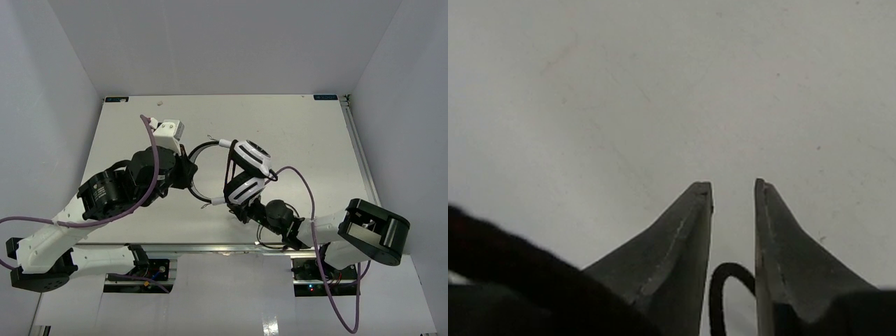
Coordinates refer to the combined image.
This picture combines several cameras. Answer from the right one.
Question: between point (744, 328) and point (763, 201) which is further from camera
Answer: Point (744, 328).

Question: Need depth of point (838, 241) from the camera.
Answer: 21 cm.

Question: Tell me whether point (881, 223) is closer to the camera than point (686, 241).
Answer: No.

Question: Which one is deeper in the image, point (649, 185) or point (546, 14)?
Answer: Point (546, 14).

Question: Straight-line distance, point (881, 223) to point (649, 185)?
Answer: 10 cm.

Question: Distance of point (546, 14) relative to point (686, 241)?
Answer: 25 cm.

